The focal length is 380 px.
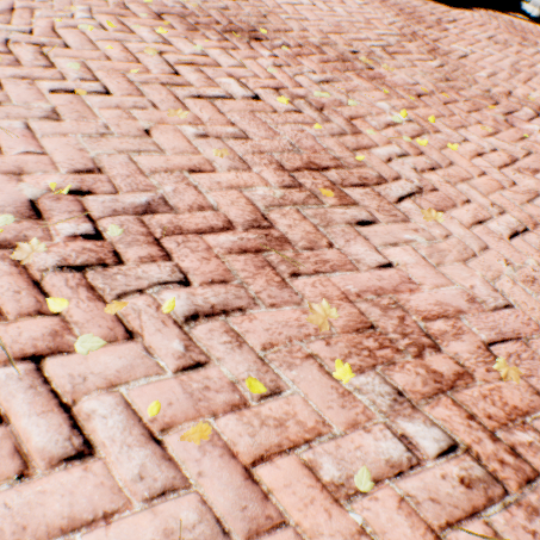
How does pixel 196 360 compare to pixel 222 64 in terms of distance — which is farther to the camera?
pixel 222 64

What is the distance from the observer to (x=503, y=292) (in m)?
2.02

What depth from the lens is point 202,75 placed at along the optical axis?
9.35 feet

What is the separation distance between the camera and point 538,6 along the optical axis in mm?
5783

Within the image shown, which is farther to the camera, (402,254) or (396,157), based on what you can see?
(396,157)

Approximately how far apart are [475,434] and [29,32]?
379cm

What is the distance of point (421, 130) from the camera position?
2.97 metres

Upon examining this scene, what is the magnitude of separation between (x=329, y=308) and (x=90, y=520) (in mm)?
1151

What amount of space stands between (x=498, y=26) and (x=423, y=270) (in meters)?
5.38

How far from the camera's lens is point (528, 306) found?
1.99 m

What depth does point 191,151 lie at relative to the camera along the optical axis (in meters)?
2.27

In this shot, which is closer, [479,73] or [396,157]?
[396,157]

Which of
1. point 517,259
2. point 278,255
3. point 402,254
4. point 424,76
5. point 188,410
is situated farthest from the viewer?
point 424,76

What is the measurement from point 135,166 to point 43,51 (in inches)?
56.0

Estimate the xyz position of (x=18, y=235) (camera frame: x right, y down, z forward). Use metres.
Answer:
(-1.12, -0.16, 1.70)

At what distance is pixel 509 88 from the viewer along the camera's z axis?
389cm

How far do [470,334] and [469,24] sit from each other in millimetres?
5291

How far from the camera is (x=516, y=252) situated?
2252mm

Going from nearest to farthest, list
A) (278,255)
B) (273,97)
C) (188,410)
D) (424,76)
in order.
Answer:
(188,410) → (278,255) → (273,97) → (424,76)

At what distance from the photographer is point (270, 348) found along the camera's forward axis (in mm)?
1581

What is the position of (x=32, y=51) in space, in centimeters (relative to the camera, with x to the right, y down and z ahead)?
(-168, -155, 264)

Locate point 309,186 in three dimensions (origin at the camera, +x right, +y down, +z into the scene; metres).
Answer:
(0.24, -0.50, 2.27)

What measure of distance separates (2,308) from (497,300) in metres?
2.26
